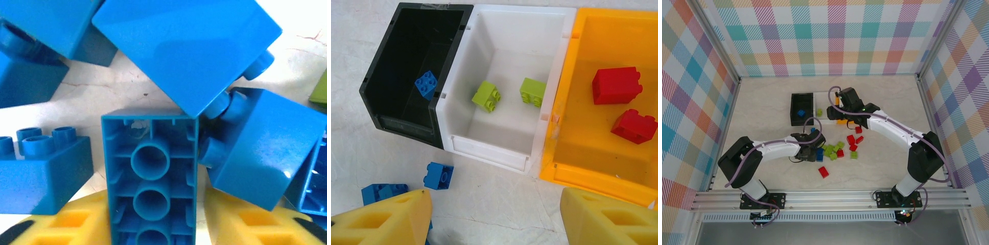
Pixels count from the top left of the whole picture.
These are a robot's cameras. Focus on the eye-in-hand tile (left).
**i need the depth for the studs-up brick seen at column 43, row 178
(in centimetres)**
Roughly 6.3 centimetres.

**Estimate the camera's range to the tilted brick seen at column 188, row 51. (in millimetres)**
Its depth is about 51 millimetres.

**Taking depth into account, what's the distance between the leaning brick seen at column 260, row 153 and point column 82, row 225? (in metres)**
I'd say 0.056 metres.

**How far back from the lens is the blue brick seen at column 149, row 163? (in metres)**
Somewhere near 0.077 metres.

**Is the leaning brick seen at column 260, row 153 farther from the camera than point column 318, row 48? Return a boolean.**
False

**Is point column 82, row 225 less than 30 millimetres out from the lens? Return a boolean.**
False

